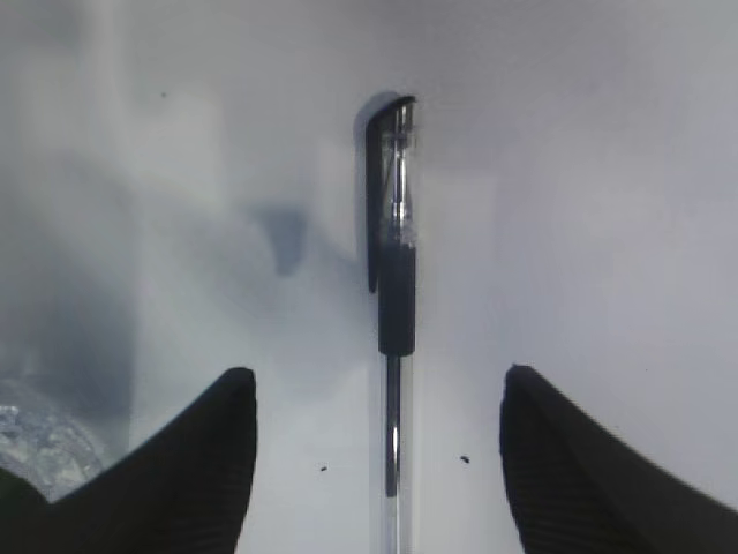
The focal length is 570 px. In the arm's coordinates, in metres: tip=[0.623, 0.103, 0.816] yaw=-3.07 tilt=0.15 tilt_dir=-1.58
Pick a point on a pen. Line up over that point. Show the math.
Pen: at (394, 300)
Where the gripper would land: (376, 343)
Offset right in the picture: about 0.005 m
Offset up in the picture: about 0.014 m
Picture right, in the arm's axes = (cos(yaw), sin(yaw)) = (cos(-3.07), sin(-3.07)) = (-0.997, -0.072)
Picture up, in the arm's axes = (-sin(yaw), cos(yaw)) = (0.072, -0.997)
Move = offset right * picture right + offset up * picture up = 0.005 * (-0.997, -0.072) + 0.014 * (0.072, -0.997) = (-0.004, -0.014) m
Goal = tip + move = (0.623, 0.103) + (-0.004, -0.014) = (0.619, 0.089) m
Length of the move = sqrt((-0.004)^2 + (-0.014)^2) = 0.015 m
Lined up already (within 0.02 m)? 0.015 < 0.02, so yes
